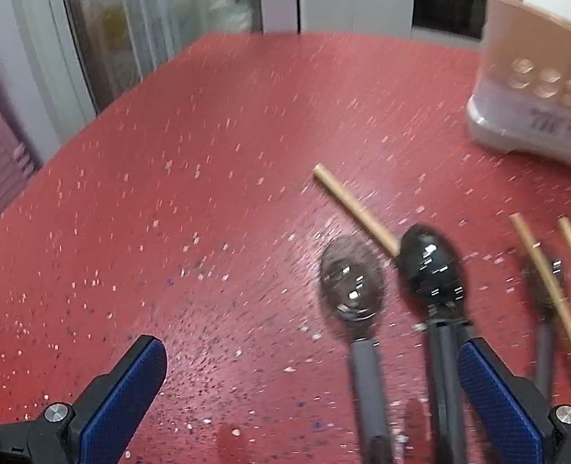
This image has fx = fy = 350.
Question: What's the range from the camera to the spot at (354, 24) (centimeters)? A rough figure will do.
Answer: around 171 centimeters

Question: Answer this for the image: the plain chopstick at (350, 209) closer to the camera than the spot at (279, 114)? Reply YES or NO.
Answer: YES

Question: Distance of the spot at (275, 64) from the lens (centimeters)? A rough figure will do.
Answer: around 42 centimeters

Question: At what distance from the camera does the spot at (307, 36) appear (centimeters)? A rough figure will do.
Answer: around 52 centimeters

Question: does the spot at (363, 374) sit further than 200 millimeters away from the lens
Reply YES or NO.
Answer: NO

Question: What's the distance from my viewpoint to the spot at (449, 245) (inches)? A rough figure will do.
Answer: around 7 inches

